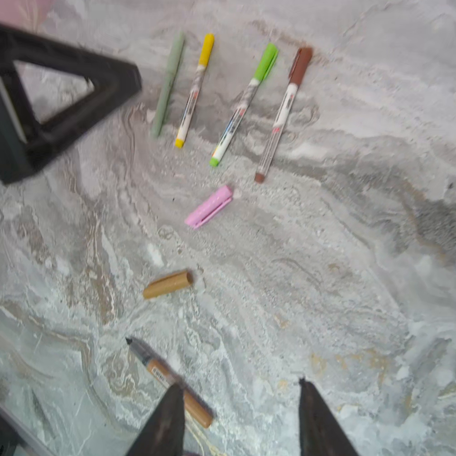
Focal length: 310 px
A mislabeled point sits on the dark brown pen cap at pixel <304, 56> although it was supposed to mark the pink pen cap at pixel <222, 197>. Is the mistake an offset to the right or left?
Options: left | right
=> right
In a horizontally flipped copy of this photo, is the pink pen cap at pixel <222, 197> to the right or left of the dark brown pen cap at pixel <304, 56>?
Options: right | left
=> right
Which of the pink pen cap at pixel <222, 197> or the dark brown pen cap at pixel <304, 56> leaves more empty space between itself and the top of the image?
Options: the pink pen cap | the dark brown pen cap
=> the pink pen cap
